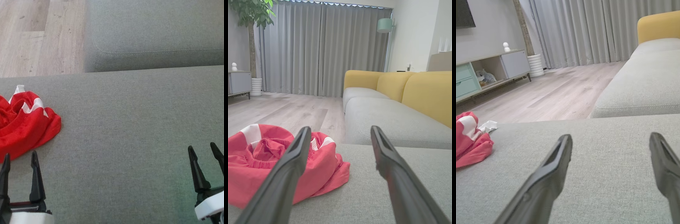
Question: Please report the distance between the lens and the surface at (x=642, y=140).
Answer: 32.2 cm

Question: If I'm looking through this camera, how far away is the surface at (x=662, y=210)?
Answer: 19.1 cm

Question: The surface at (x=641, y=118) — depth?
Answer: 41.9 cm

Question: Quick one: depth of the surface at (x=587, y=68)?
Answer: 351.1 cm

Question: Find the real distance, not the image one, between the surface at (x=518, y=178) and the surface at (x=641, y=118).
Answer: 27.8 cm

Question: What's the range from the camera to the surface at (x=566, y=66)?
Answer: 411.6 cm

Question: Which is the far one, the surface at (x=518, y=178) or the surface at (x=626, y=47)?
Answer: the surface at (x=626, y=47)

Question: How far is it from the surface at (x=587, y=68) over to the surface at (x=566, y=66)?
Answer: 73.2 cm

